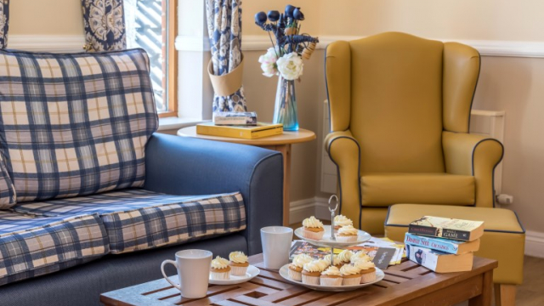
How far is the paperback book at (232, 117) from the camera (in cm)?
331.1
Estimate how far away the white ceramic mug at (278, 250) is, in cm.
202.1
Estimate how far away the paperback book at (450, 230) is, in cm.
215.2
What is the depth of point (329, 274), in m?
1.83
